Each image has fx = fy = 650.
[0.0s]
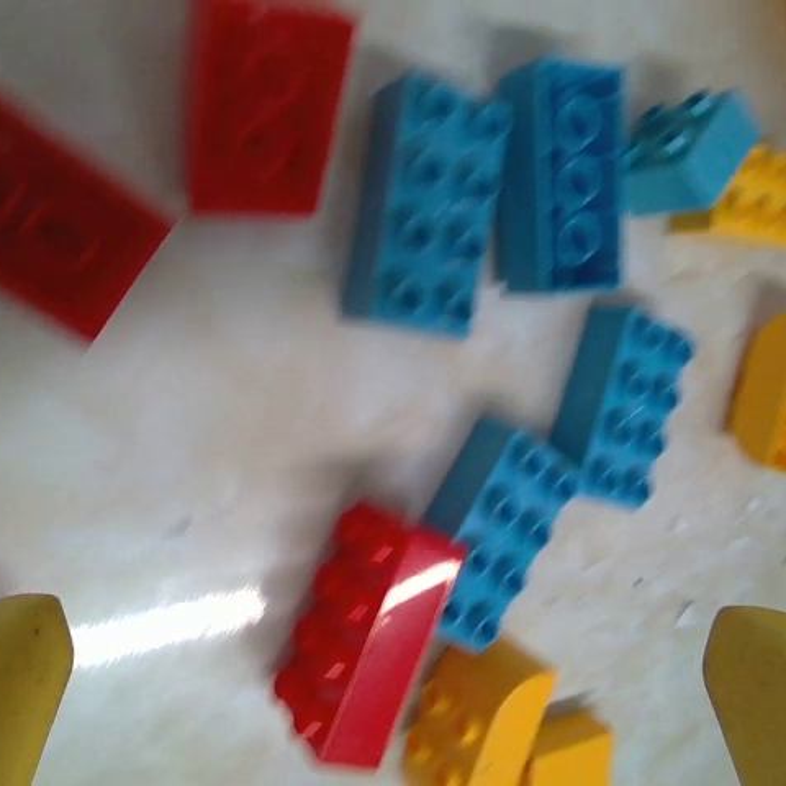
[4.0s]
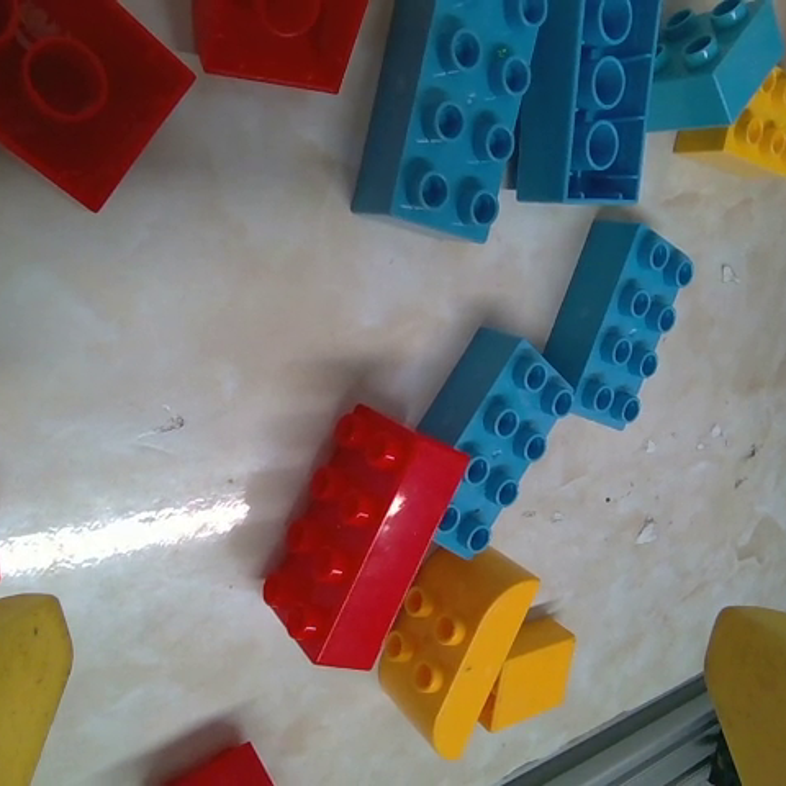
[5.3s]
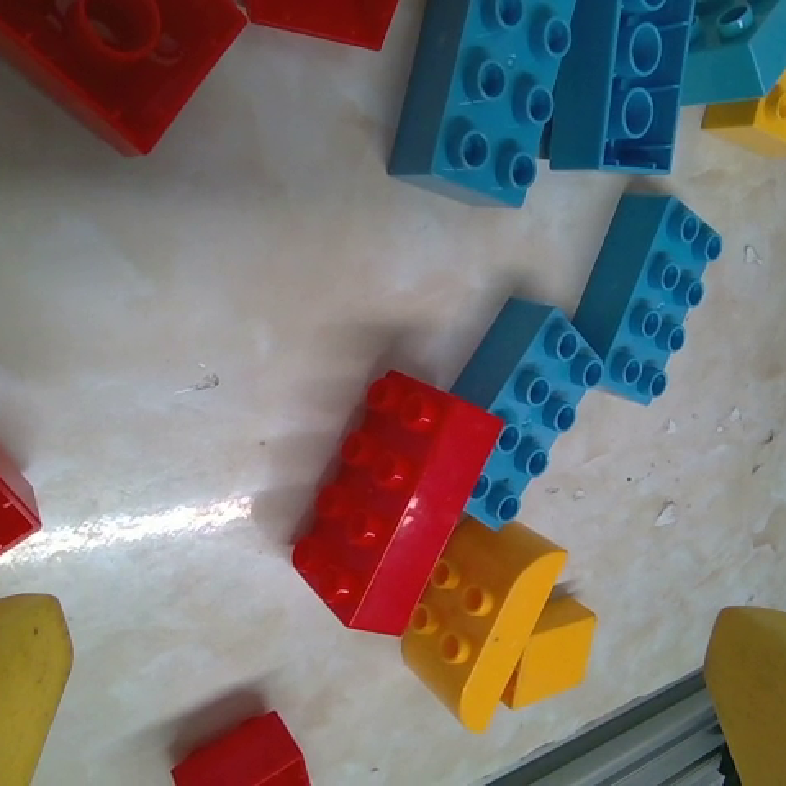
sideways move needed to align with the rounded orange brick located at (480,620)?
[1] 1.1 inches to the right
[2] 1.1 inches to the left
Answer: 1
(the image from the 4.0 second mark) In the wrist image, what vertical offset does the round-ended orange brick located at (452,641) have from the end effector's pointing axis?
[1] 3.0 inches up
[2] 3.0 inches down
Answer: 2
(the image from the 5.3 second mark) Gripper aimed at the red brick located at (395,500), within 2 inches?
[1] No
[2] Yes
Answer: 2
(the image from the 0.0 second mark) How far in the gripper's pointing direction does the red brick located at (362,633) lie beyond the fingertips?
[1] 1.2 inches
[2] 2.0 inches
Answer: 2
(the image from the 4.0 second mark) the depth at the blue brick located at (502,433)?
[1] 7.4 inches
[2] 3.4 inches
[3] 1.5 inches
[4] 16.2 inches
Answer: 1
